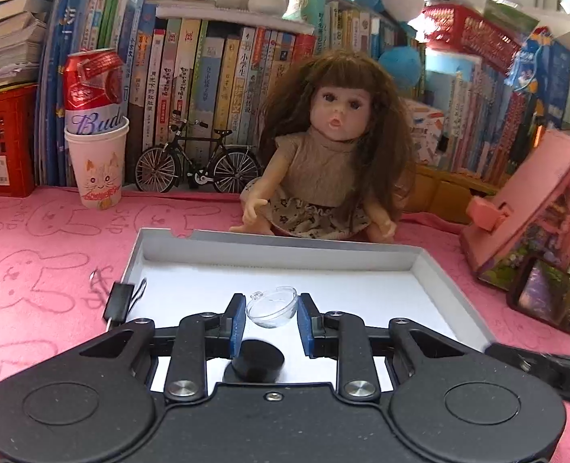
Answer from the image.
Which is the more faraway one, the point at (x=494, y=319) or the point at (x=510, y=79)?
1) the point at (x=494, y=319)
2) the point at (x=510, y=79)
2) the point at (x=510, y=79)

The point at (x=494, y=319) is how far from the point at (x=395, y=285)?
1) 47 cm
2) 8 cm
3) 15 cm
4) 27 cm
3) 15 cm

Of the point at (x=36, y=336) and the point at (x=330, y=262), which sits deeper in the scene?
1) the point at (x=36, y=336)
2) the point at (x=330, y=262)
2) the point at (x=330, y=262)

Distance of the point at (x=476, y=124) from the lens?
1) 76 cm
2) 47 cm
2) 47 cm

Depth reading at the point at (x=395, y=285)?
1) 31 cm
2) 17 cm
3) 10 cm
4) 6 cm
1) 31 cm

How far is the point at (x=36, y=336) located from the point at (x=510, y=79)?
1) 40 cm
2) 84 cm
2) 84 cm

